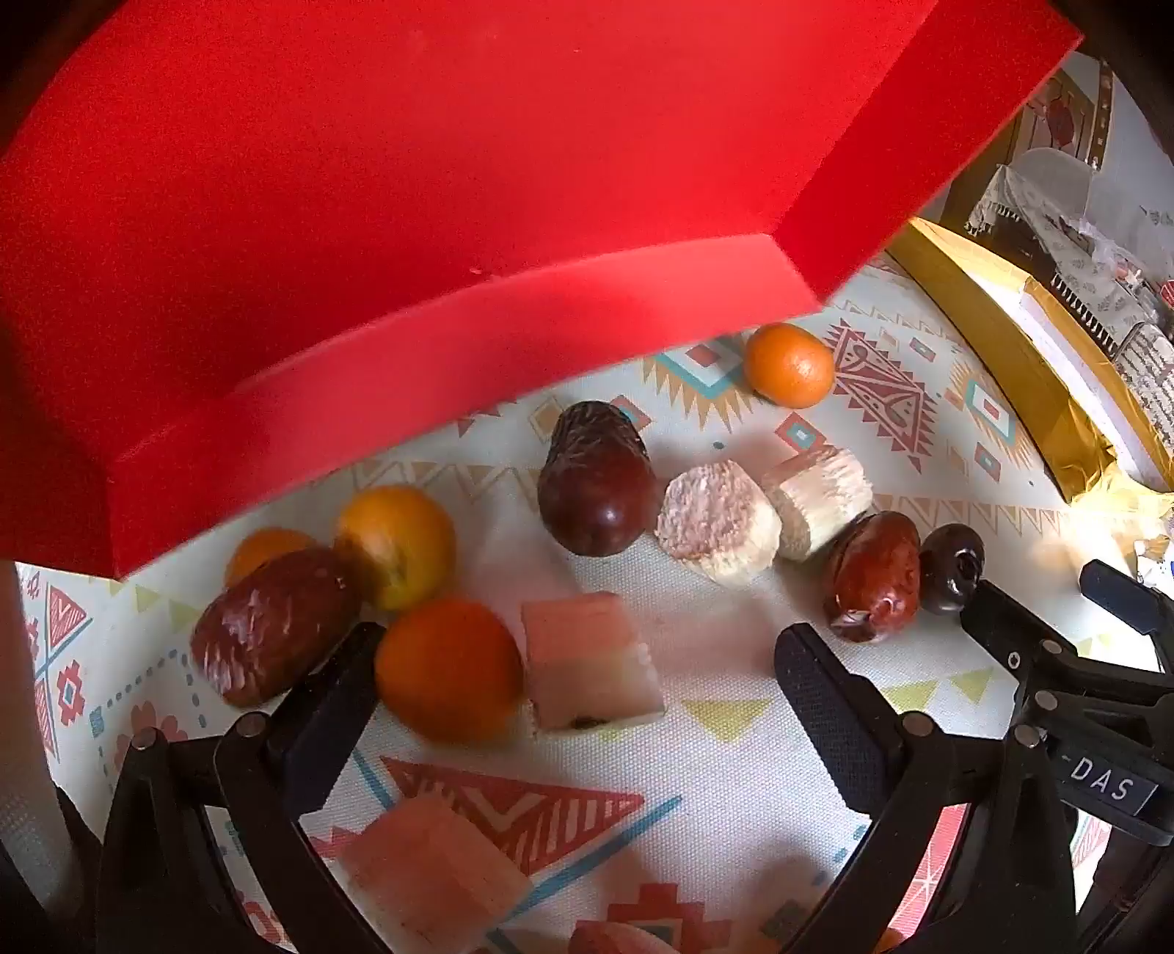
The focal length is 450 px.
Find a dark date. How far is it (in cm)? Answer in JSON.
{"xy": [596, 489], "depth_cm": 11.0}
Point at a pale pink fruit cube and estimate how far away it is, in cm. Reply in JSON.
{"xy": [591, 665], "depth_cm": 8.1}
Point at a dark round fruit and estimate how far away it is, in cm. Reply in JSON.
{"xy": [952, 566], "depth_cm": 9.8}
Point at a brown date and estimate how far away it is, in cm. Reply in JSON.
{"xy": [276, 624], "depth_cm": 7.5}
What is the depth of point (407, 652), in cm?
8.5
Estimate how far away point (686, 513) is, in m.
0.118
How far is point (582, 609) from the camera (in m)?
0.090
